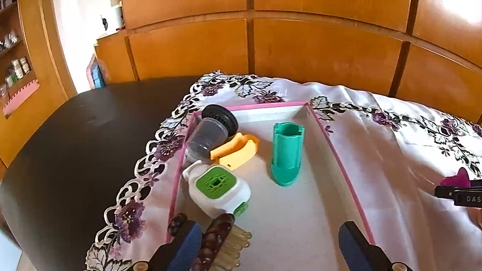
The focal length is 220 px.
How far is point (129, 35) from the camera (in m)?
0.46
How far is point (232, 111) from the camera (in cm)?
33.1
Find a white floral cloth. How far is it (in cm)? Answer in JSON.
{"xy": [396, 148], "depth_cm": 31.5}
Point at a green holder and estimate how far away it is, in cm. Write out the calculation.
Position in the image: (287, 134)
Opposite edges: (284, 186), (289, 122)
Size in pixels = sqrt((289 - 284)^2 + (186 - 122)^2) = 64 px
Actual size: about 7.5 cm
Depth = focal length * actual size / size in pixels = 220 * 7.5 / 64 = 25.8 cm
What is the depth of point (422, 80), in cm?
43.6
